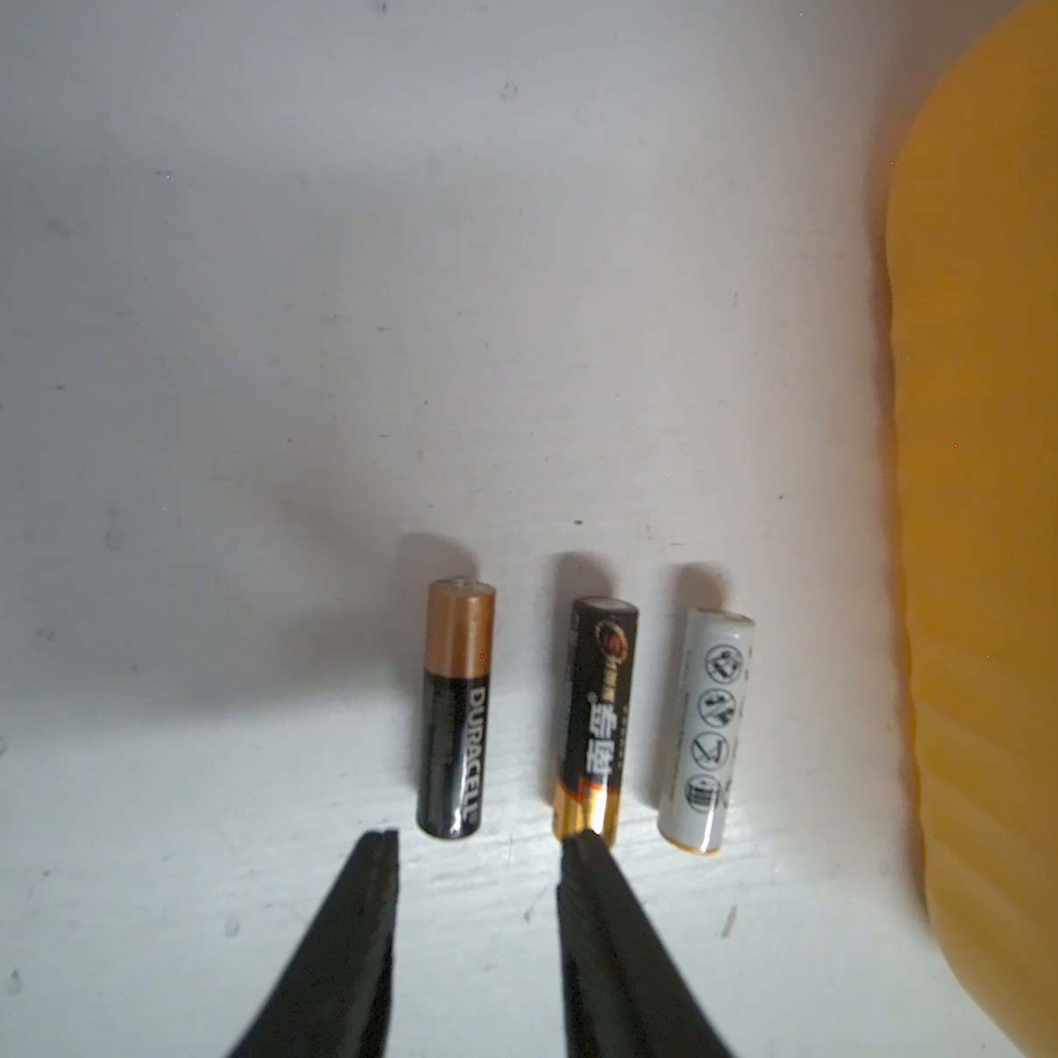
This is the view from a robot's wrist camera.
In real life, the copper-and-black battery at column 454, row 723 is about 5.1cm long.
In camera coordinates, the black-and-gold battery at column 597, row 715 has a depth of 12.3cm.
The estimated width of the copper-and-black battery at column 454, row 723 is 1.3cm.
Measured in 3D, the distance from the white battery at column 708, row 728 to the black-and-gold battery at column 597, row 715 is 2.5cm.
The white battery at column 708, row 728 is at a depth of 12.7cm.
